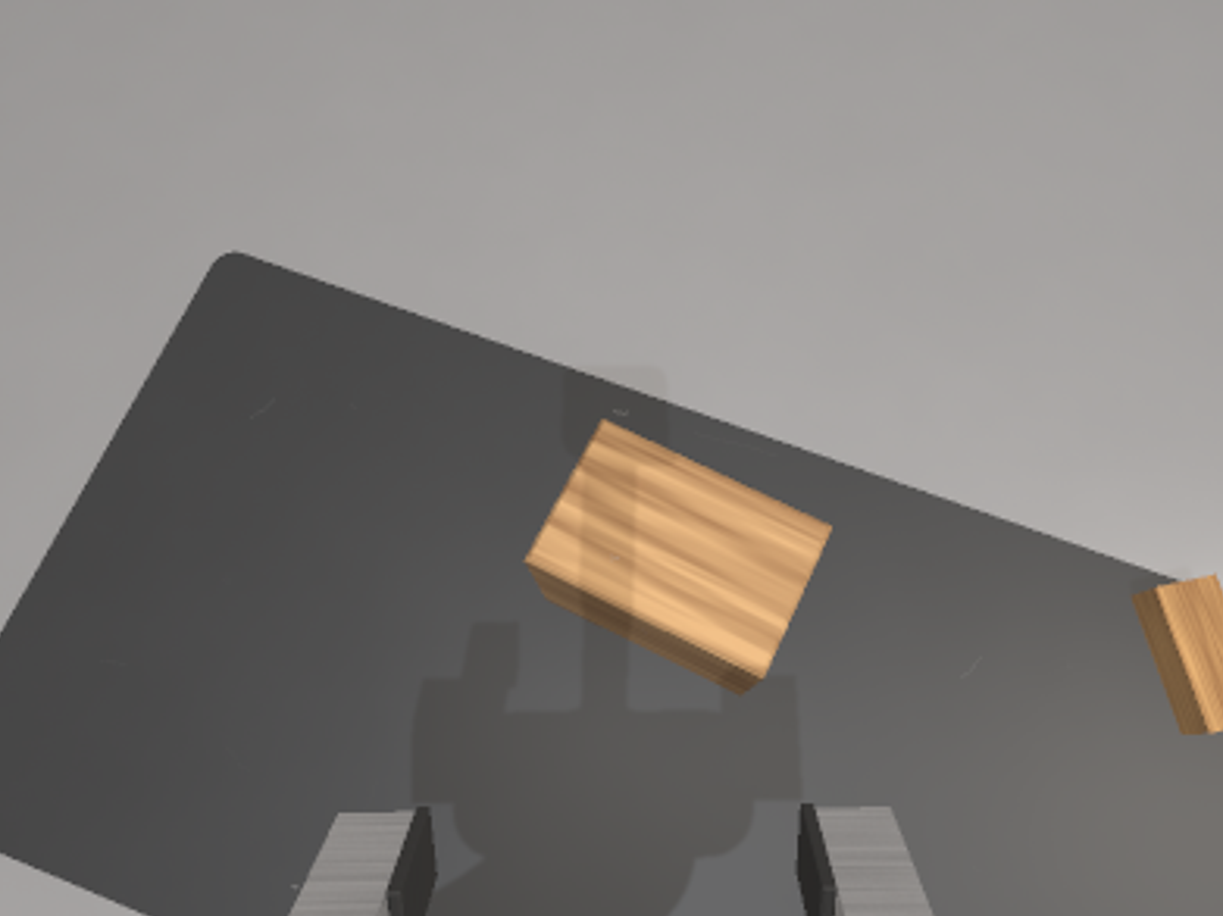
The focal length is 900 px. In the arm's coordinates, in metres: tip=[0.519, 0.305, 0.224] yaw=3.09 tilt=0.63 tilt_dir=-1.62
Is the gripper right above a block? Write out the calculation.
Block: pixel (677, 558)
Going straight down, the gripper lands at: (629, 804)
Error right in the picture ≈ 0.015 m
Error up in the picture ≈ 0.073 m
Picture right, in the arm's axes = (cos(yaw), sin(yaw)) = (cos(3.09), sin(3.09)) = (-0.999, 0.052)
Picture up, in the arm's axes = (-sin(yaw), cos(yaw)) = (-0.052, -0.999)
Move = error right * picture right + error up * picture up = 0.015 * (-0.999, 0.052) + 0.073 * (-0.052, -0.999) = (-0.019, -0.072) m
New position = tip + move = (0.519, 0.305) + (-0.019, -0.072) = (0.500, 0.233) m
Distance to move = sqrt((-0.019)^2 + (-0.072)^2) = 0.074 m
Lined up (within 0.02 m)? 0.074 >= 0.02, so no
